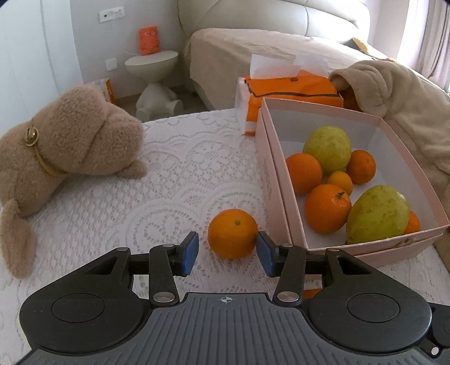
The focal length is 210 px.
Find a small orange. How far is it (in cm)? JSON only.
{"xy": [232, 233], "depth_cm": 15.5}
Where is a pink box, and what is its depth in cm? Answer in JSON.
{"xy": [397, 148], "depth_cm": 21.6}
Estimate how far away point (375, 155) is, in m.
0.268
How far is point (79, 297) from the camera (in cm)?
5.0
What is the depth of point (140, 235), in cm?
18.5
